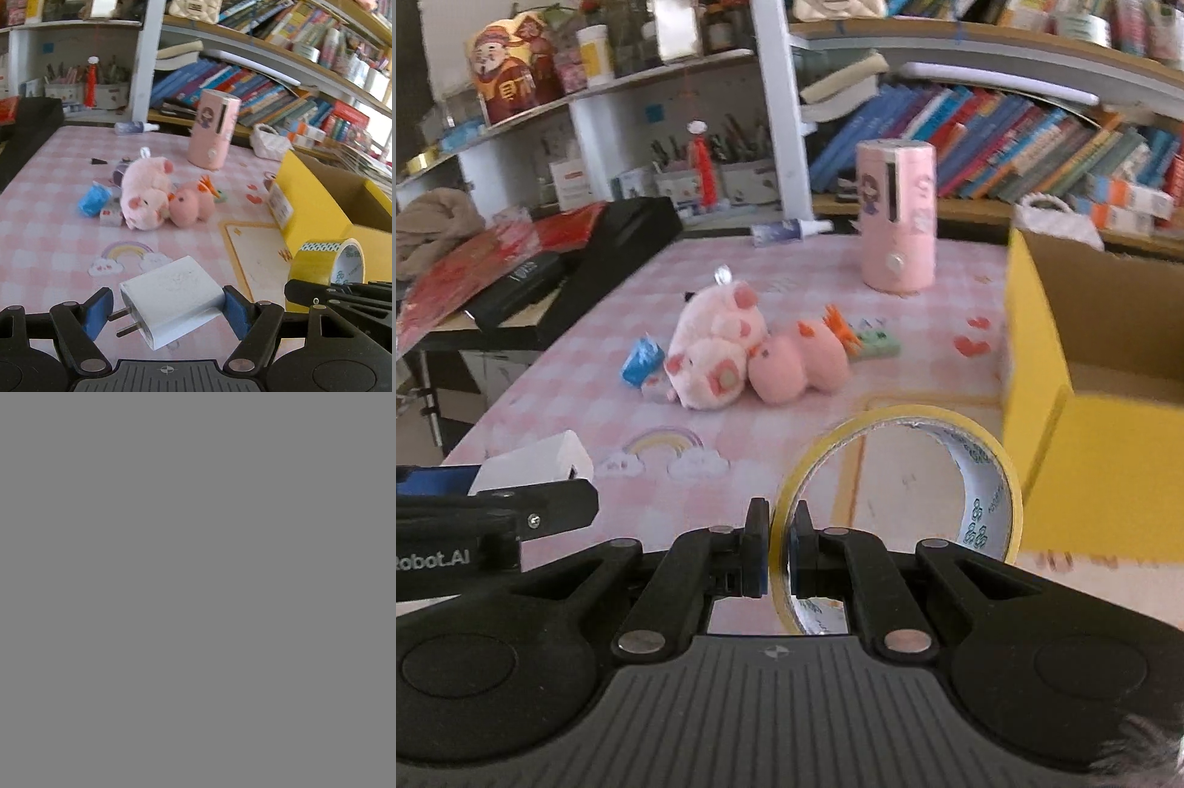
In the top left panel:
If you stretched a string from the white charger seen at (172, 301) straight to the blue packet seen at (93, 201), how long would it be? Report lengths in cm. My estimate is 24.8 centimetres.
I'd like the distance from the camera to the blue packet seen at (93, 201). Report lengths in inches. I'd say 13.3 inches.
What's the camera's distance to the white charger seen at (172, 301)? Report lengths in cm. That's 12.7 centimetres.
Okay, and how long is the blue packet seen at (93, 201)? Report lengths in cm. Best guess, 4.9 centimetres.
